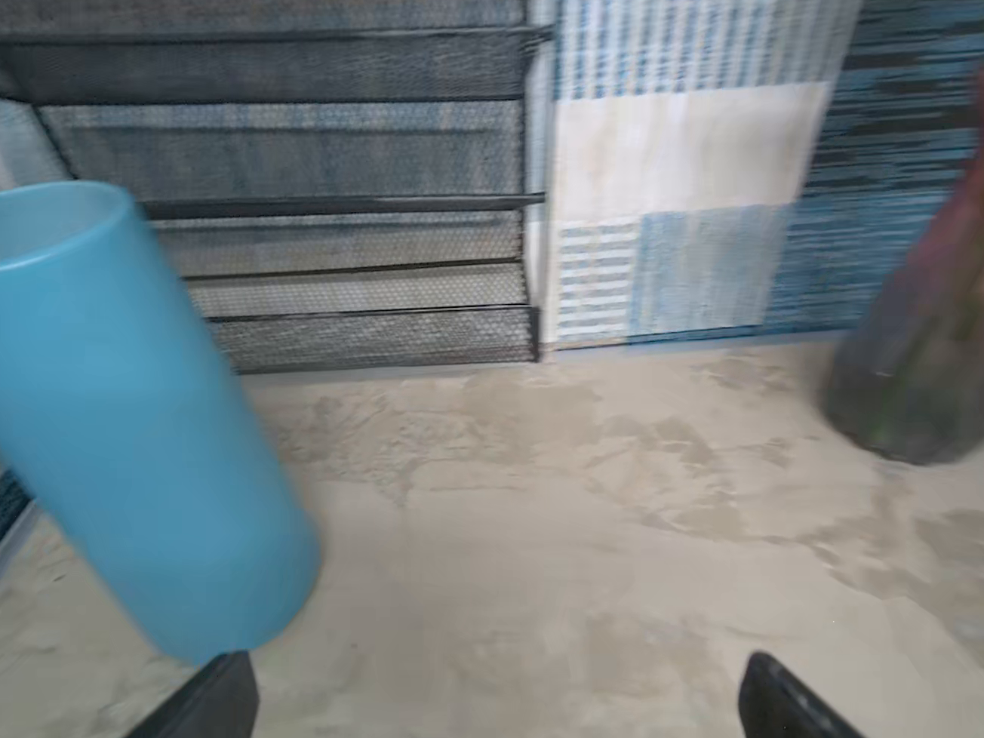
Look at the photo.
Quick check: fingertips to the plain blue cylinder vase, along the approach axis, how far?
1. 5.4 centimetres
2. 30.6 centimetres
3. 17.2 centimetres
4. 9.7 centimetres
4
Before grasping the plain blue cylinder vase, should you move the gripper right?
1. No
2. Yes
1
